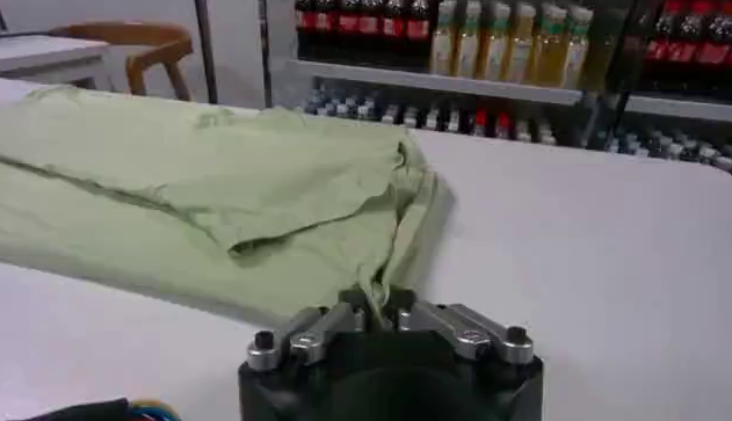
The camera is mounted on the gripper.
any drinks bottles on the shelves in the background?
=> Yes, several rows
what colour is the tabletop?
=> White
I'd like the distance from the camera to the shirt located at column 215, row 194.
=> It's roughly 321 millimetres from the lens.
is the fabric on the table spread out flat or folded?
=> It's folded over on itself, with some creases.
